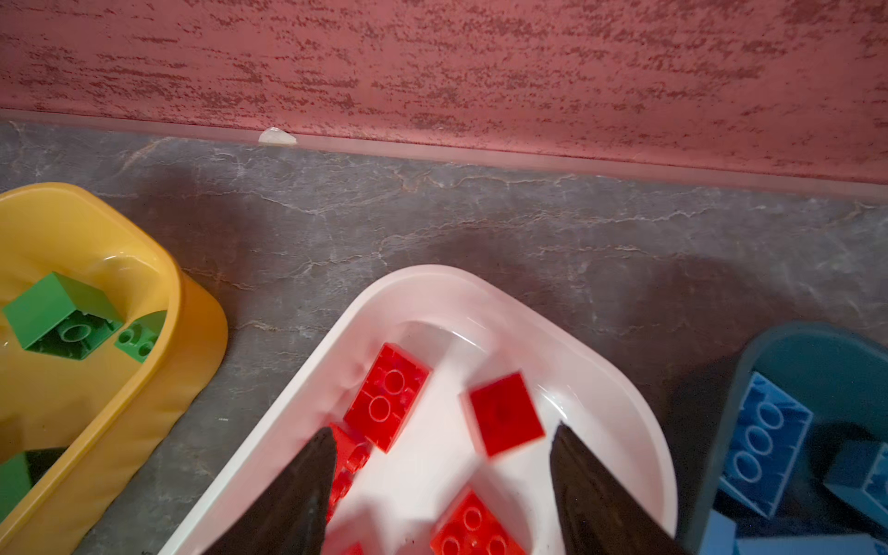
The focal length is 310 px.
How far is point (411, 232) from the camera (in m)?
0.251
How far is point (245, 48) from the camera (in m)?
0.242
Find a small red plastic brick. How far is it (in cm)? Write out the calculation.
Location: (377, 415)
Edges: (363, 384), (410, 410)
Size in pixels = √((410 − 363)² + (410 − 384)²) = 54 px
Physical size ≈ 3.1 cm
Distance = focal length × physical size / size in pixels = 310 × 3.1 / 54 = 17.8 cm
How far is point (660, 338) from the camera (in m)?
0.215
